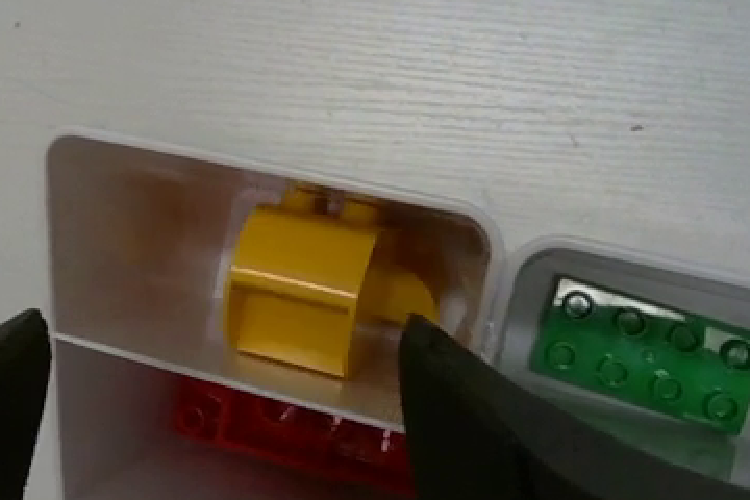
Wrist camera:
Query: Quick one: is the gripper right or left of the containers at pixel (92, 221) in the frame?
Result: Right
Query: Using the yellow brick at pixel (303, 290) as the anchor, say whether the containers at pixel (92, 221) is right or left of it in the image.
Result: Left
